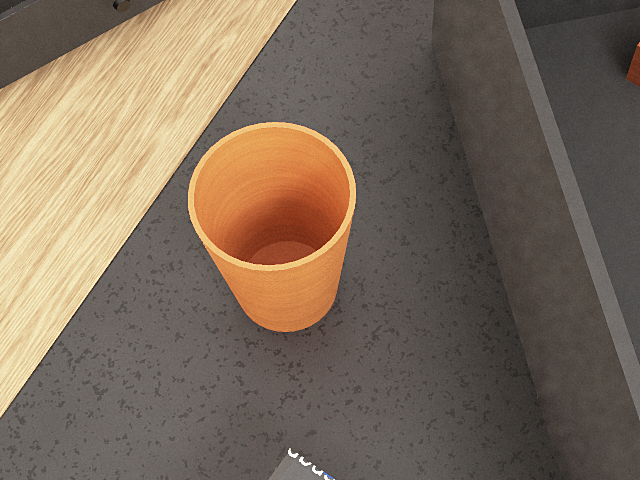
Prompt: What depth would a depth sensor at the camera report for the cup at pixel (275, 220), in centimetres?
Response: Roughly 66.4 cm.

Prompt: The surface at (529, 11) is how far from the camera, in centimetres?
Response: Roughly 72.7 cm.

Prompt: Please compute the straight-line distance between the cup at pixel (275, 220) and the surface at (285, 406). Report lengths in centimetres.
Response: Roughly 10.5 cm.

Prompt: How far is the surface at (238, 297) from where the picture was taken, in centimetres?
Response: Roughly 63.3 cm.

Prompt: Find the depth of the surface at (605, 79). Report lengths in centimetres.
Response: Roughly 72.4 cm.

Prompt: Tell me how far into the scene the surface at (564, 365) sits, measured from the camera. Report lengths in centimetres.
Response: Roughly 56.3 cm.

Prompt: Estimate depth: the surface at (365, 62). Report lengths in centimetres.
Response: Roughly 74.1 cm.

